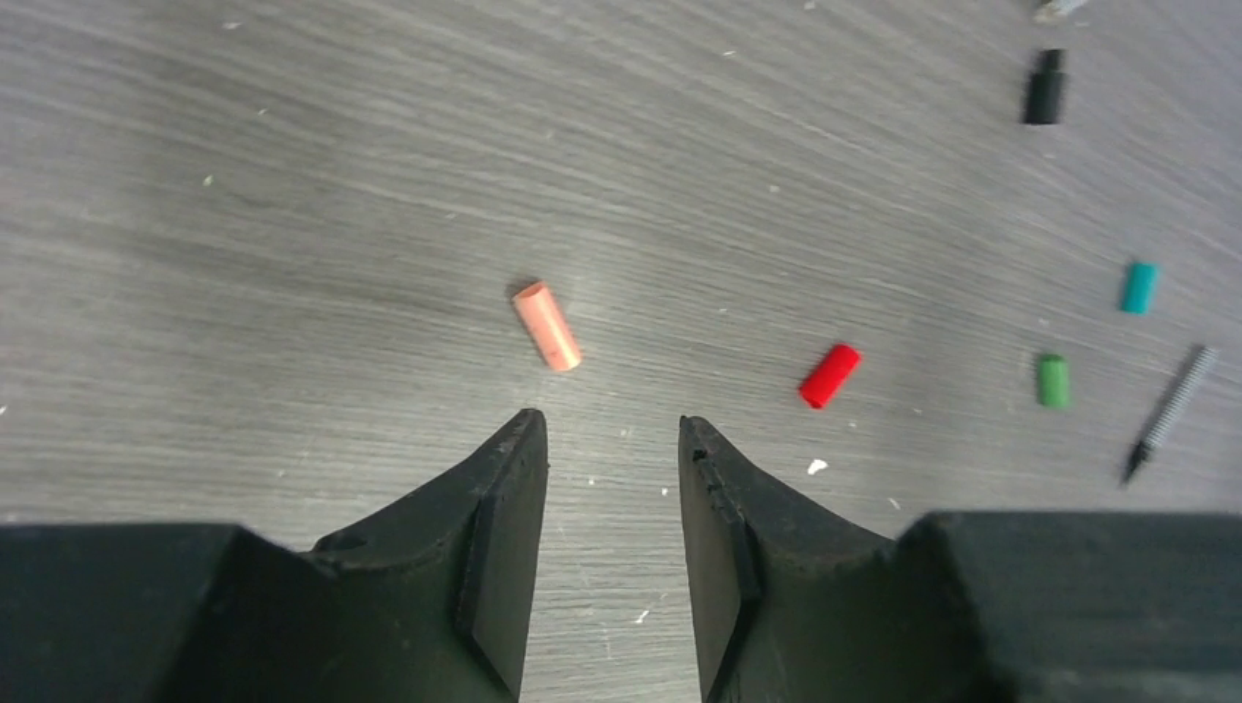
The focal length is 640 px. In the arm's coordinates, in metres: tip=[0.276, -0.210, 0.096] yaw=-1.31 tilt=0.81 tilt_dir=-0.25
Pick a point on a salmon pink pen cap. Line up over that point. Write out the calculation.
Salmon pink pen cap: at (536, 306)
Going straight down, the gripper lands at: (506, 367)
Error right in the image: about 0.009 m
Error up in the image: about 0.021 m
Image right, in the arm's axes = (cos(yaw), sin(yaw)) = (cos(-1.31), sin(-1.31)) = (0.258, -0.966)
Image up, in the arm's axes = (-sin(yaw), cos(yaw)) = (0.966, 0.258)
Move = error right * image right + error up * image up = 0.009 * (0.258, -0.966) + 0.021 * (0.966, 0.258) = (0.023, -0.003) m
New position = tip + move = (0.276, -0.210) + (0.023, -0.003) = (0.299, -0.213) m
Length of the move = sqrt(0.023^2 + (-0.003)^2) = 0.023 m
Lined up before moving (within 0.02 m)? 0.023 >= 0.02, so no
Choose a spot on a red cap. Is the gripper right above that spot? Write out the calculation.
Red cap: at (825, 380)
Going straight down, the gripper lands at: (506, 367)
Error right in the image: about 0.141 m
Error up in the image: about -0.017 m
Image right, in the arm's axes = (cos(yaw), sin(yaw)) = (cos(-1.31), sin(-1.31)) = (0.258, -0.966)
Image up, in the arm's axes = (-sin(yaw), cos(yaw)) = (0.966, 0.258)
Move = error right * image right + error up * image up = 0.141 * (0.258, -0.966) + (-0.017) * (0.966, 0.258) = (0.020, -0.141) m
New position = tip + move = (0.276, -0.210) + (0.020, -0.141) = (0.296, -0.351) m
Length of the move = sqrt(0.020^2 + (-0.141)^2) = 0.142 m
Lined up (within 0.02 m)? 0.142 >= 0.02, so no
